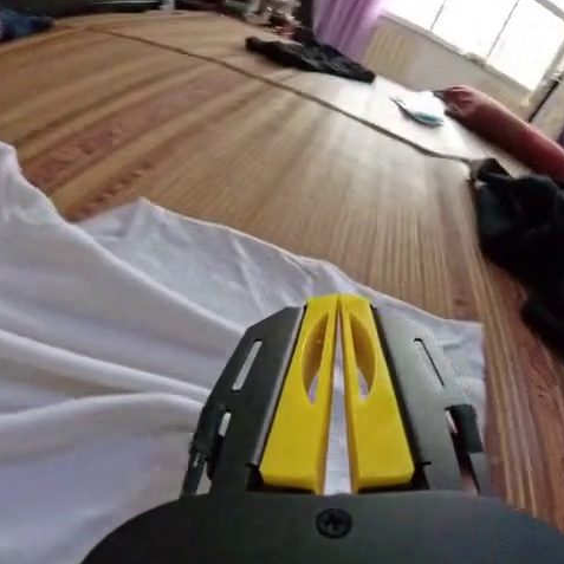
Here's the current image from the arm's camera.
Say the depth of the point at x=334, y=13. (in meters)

3.31m

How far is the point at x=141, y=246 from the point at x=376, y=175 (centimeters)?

50cm

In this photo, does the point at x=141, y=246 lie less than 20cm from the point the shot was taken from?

nope

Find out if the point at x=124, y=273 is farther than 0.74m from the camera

nope

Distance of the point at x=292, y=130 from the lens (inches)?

27in

